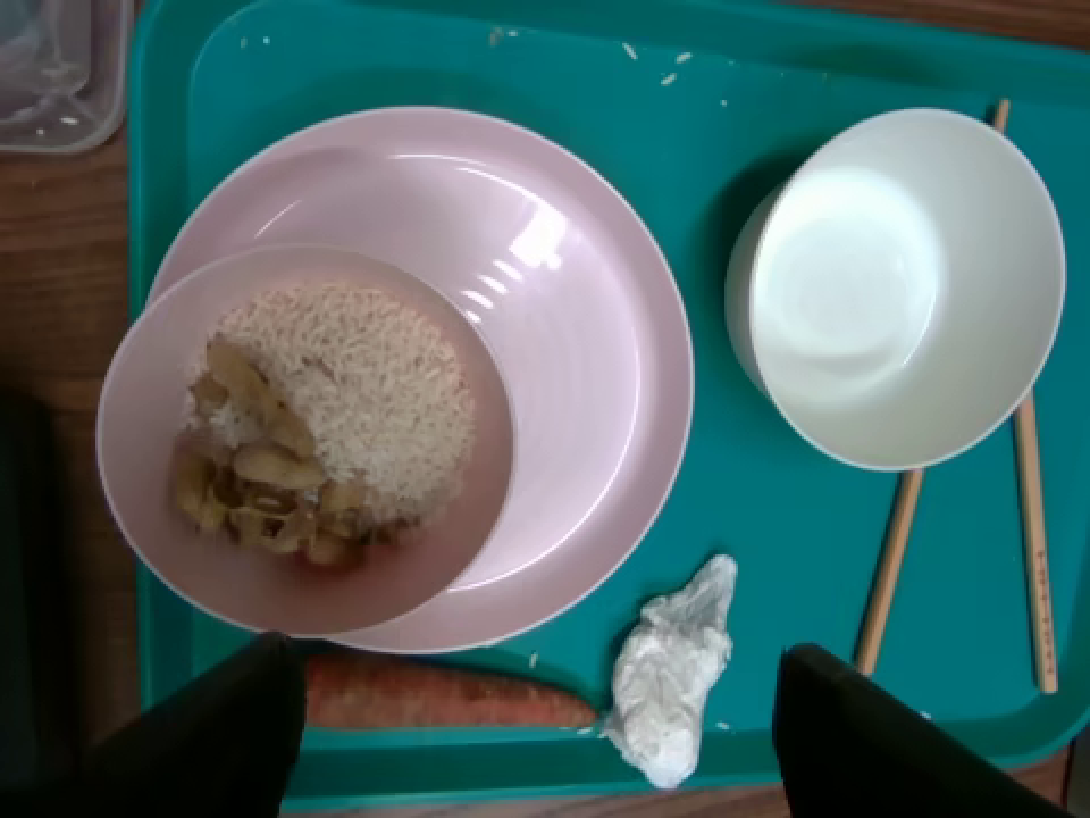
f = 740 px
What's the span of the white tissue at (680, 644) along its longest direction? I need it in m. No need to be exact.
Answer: 0.08 m
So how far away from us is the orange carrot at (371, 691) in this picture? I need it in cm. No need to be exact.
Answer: 26 cm
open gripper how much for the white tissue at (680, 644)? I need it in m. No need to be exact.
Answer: 0.04 m
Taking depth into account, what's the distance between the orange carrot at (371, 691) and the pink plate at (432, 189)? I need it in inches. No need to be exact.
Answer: 7 in
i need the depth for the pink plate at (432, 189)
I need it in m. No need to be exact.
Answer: 0.25 m
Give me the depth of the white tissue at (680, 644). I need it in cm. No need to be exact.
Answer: 29 cm
